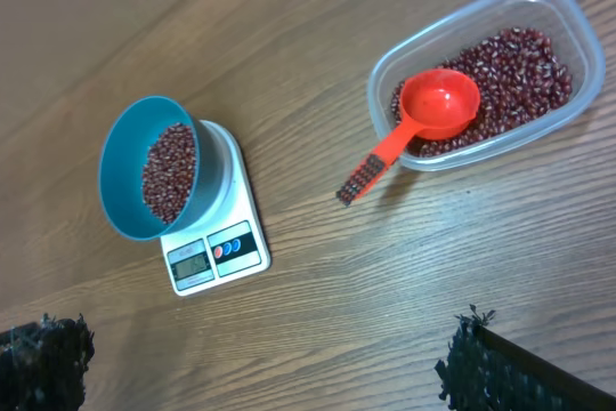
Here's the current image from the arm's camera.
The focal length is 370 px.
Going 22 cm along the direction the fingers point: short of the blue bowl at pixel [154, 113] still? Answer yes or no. yes
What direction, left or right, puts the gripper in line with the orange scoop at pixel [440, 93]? right
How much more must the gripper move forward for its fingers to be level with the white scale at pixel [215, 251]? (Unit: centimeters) 32.9 cm
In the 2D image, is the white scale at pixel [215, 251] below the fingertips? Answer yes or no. no
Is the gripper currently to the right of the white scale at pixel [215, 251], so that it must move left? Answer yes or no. yes
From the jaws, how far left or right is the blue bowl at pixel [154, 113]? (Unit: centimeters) 15.1 cm left
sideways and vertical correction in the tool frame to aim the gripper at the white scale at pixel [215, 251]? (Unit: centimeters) 7.7 cm left; 17.8 cm down
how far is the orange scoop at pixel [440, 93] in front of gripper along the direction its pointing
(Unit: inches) 11.0 in
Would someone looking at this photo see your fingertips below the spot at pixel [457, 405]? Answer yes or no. no
